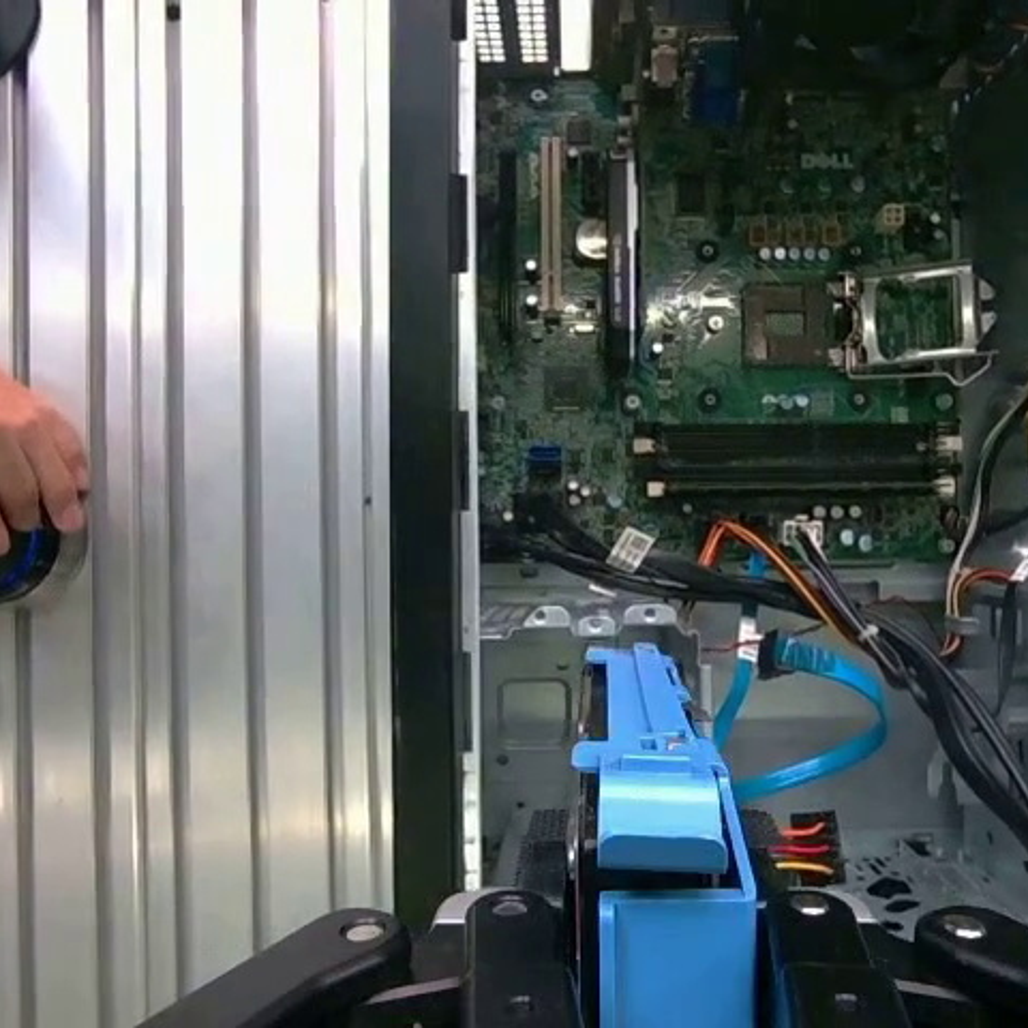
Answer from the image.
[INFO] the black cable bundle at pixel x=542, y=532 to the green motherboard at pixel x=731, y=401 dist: 0.12 metres
